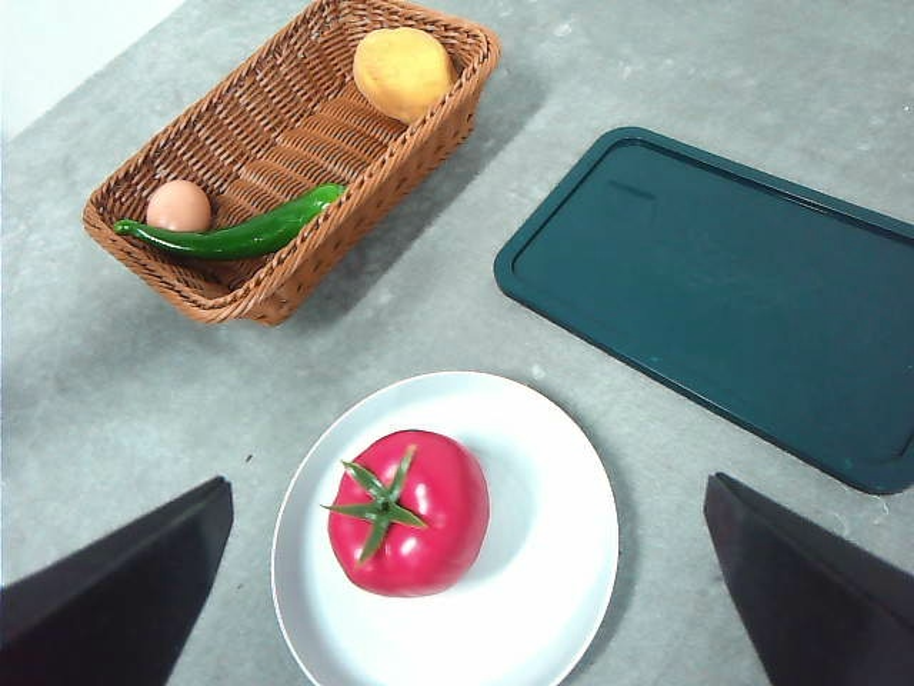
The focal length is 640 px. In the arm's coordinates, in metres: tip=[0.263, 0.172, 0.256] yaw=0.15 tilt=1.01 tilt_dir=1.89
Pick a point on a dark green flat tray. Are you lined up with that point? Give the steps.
Dark green flat tray: at (744, 300)
Going straight down, the gripper lands at: (590, 678)
Gap right in the picture ≈ 0.110 m
Gap up in the picture ≈ 0.196 m
Picture right, in the arm's axes = (cos(yaw), sin(yaw)) = (cos(0.15), sin(0.15)) = (0.989, 0.149)
Picture up, in the arm's axes = (-sin(yaw), cos(yaw)) = (-0.149, 0.989)
Move = gap right × picture right + gap up × picture up = 0.110 × (0.989, 0.149) + 0.196 × (-0.149, 0.989) = (0.080, 0.210) m
New position = tip + move = (0.263, 0.172) + (0.080, 0.210) = (0.343, 0.382) m
Distance to move = √(0.080² + 0.210²) = 0.225 m
Lined up (within 0.02 m)? 0.225 ≥ 0.02, so no
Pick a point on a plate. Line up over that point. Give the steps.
Plate: at (550, 558)
Going straight down, the gripper lands at: (590, 678)
Gap right in the picture ≈ -0.014 m
Gap up in the picture ≈ 0.054 m
Picture right, in the arm's axes = (cos(yaw), sin(yaw)) = (cos(0.15), sin(0.15)) = (0.989, 0.149)
Picture up, in the arm's axes = (-sin(yaw), cos(yaw)) = (-0.149, 0.989)
Move = gap right × picture right + gap up × picture up = -0.014 × (0.989, 0.149) + 0.054 × (-0.149, 0.989) = (-0.022, 0.051) m
New position = tip + move = (0.263, 0.172) + (-0.022, 0.051) = (0.241, 0.223) m
Distance to move = √((-0.022)² + 0.051²) = 0.056 m
Lined up before moving (within 0.02 m)? 0.056 ≥ 0.02, so no
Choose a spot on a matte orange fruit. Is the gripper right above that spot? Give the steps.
Matte orange fruit: at (403, 73)
Going straight down, the gripper lands at: (590, 678)
Gap right in the picture ≈ -0.087 m
Gap up in the picture ≈ 0.375 m
Picture right, in the arm's axes = (cos(yaw), sin(yaw)) = (cos(0.15), sin(0.15)) = (0.989, 0.149)
Picture up, in the arm's axes = (-sin(yaw), cos(yaw)) = (-0.149, 0.989)
Move = gap right × picture right + gap up × picture up = -0.087 × (0.989, 0.149) + 0.375 × (-0.149, 0.989) = (-0.142, 0.358) m
New position = tip + move = (0.263, 0.172) + (-0.142, 0.358) = (0.121, 0.530) m
Distance to move = √((-0.142)² + 0.358²) = 0.385 m
Lined up (within 0.02 m)? 0.385 ≥ 0.02, so no
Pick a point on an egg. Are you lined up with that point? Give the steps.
Egg: at (177, 205)
Going straight down, the gripper lands at: (590, 678)
Gap right in the picture ≈ -0.260 m
Gap up in the picture ≈ 0.304 m
Picture right, in the arm's axes = (cos(yaw), sin(yaw)) = (cos(0.15), sin(0.15)) = (0.989, 0.149)
Picture up, in the arm's axes = (-sin(yaw), cos(yaw)) = (-0.149, 0.989)
Move = gap right × picture right + gap up × picture up = -0.260 × (0.989, 0.149) + 0.304 × (-0.149, 0.989) = (-0.302, 0.262) m
New position = tip + move = (0.263, 0.172) + (-0.302, 0.262) = (-0.039, 0.434) m
Distance to move = √((-0.302)² + 0.262²) = 0.400 m
Lined up (within 0.02 m)? 0.400 ≥ 0.02, so no
